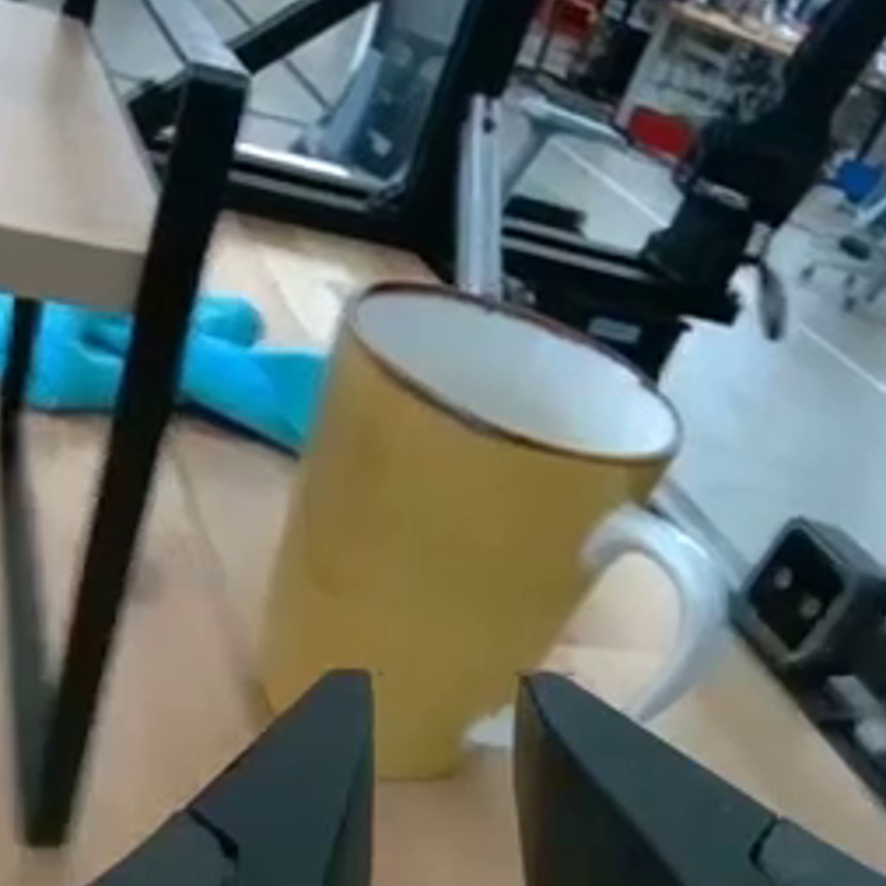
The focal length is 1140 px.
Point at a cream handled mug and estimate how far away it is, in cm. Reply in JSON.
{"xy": [464, 523], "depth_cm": 27.7}
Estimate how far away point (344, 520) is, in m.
0.293
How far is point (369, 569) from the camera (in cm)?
29.3
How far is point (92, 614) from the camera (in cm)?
23.3
